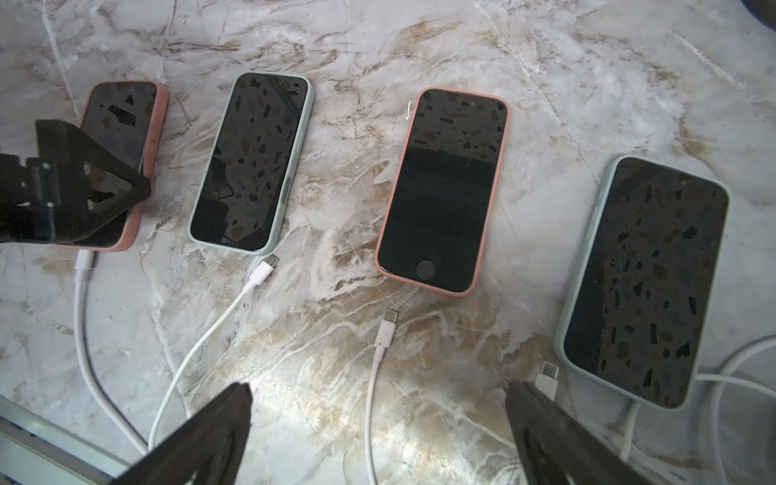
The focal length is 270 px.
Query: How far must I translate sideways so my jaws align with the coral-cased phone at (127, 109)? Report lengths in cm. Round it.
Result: 23 centimetres left
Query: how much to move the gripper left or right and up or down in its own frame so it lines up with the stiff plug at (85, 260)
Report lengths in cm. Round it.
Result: 25 centimetres left, 3 centimetres down
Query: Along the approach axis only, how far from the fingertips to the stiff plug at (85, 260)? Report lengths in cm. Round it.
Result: About 13 centimetres
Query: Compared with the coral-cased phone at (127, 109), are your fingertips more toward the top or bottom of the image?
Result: Bottom
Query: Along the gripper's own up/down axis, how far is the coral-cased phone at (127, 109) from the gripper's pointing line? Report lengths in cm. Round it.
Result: 8 centimetres up
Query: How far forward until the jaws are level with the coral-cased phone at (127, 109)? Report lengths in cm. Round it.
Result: About 21 centimetres
